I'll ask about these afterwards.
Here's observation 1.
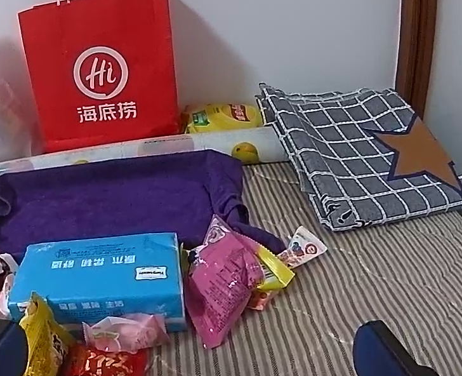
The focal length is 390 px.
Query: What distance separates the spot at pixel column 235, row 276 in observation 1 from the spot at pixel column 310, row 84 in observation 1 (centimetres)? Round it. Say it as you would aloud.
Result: Fifty-one centimetres
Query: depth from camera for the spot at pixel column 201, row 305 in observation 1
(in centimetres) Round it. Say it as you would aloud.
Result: Thirty-four centimetres
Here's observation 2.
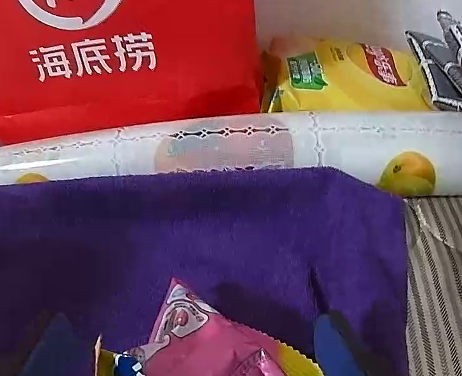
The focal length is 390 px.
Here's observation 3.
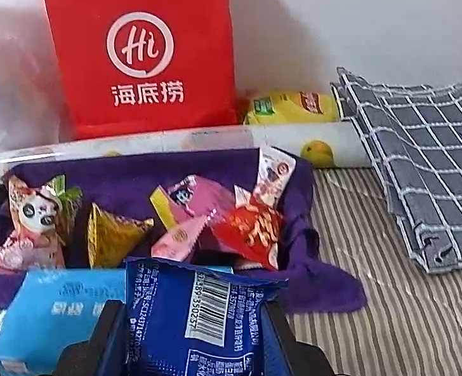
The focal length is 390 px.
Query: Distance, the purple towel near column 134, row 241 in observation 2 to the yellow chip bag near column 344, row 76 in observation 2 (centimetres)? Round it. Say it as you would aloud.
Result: Twenty centimetres
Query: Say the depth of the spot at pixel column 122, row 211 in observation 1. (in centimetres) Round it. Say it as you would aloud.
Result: Fifty centimetres
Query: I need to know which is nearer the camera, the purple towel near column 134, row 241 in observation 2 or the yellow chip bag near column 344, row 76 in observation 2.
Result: The purple towel
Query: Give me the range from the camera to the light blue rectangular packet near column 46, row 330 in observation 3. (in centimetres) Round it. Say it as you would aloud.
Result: Twenty-one centimetres
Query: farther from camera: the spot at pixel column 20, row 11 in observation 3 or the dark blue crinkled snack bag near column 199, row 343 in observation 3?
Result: The spot at pixel column 20, row 11 in observation 3
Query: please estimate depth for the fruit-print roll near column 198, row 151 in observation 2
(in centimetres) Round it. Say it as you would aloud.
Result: Twenty-three centimetres
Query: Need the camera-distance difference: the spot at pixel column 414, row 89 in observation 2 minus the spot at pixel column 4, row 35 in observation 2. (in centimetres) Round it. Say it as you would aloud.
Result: Six centimetres
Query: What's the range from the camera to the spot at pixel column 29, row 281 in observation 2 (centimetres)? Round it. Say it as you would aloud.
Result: Twenty-one centimetres
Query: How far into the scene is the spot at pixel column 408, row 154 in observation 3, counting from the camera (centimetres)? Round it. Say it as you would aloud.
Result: Thirty-nine centimetres
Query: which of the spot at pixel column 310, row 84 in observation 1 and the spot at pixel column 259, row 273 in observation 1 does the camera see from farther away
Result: The spot at pixel column 310, row 84 in observation 1
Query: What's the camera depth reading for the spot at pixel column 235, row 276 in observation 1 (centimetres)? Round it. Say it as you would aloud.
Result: Thirty-three centimetres
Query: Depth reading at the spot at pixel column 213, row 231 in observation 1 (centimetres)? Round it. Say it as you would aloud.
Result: Thirty-six centimetres
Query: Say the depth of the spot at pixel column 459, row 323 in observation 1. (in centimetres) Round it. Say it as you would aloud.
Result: Thirty-three centimetres
